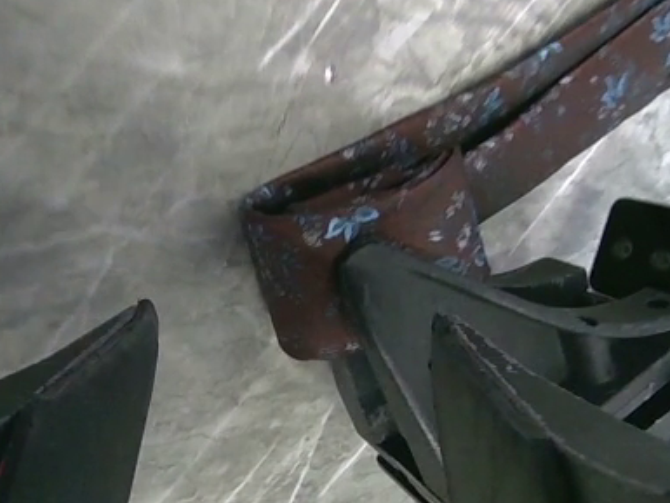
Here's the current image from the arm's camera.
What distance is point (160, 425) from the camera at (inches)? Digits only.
7.9
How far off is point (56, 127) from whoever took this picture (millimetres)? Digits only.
141
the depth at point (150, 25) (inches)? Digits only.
5.7
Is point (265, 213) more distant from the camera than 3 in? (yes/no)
yes
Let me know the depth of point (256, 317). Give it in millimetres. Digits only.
206
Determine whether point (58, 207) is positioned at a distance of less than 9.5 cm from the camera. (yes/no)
no
